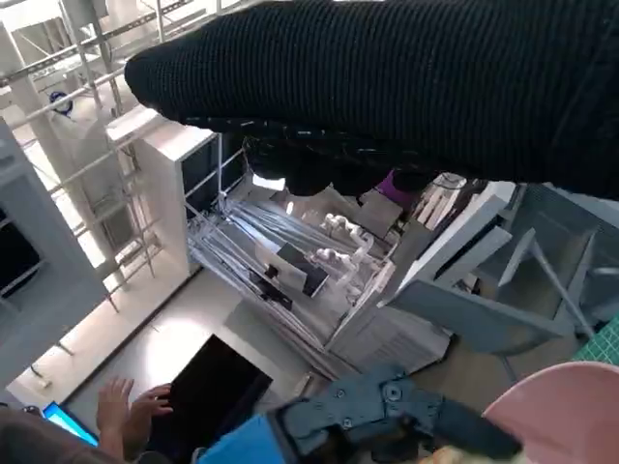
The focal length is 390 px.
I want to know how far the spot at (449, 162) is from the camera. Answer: 7.1 centimetres
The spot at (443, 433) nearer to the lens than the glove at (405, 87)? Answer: no
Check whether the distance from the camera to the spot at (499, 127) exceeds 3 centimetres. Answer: yes
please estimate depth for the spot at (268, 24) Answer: 7.3 centimetres
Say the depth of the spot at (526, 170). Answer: 6.7 centimetres
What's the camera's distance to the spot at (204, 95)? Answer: 7.9 centimetres
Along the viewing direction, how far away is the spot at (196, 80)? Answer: 7.8 centimetres
